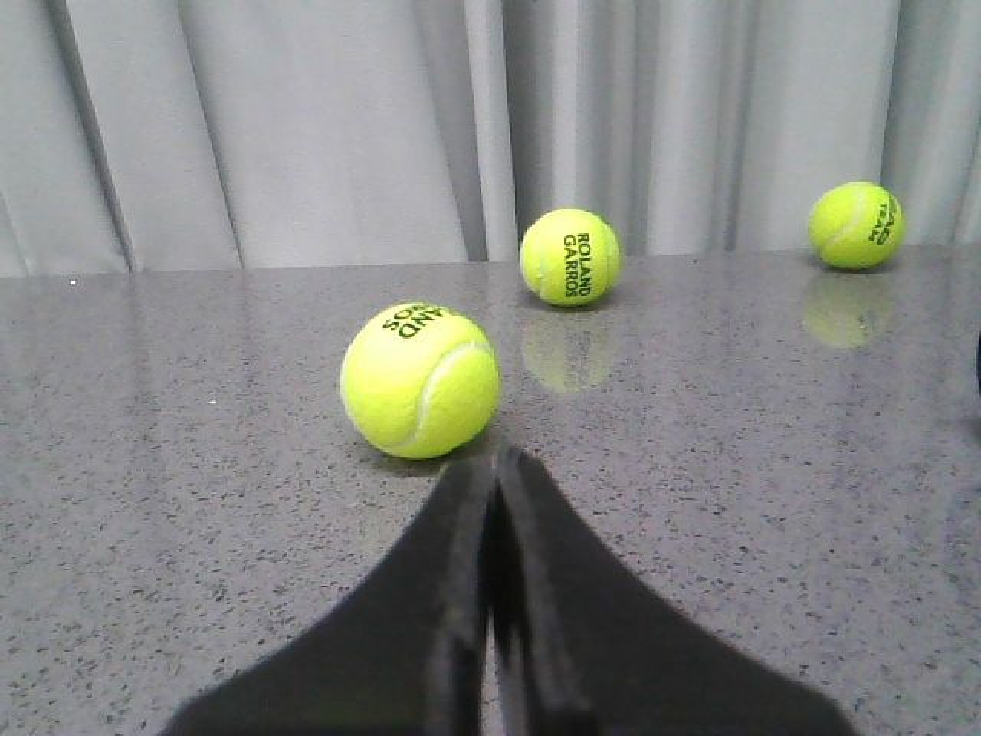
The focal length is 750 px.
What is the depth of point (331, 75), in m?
0.607
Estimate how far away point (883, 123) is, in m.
0.609
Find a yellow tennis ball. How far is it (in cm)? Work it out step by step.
Pixel: (420, 379)
Opposite edges: (341, 380), (498, 380)
Apparent span = 498 - 341 = 157 px
True span ~ 6.7 cm
Distance = focal length * true span / apparent span = 750 * 6.7 / 157 = 32.0 cm
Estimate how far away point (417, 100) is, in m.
0.611
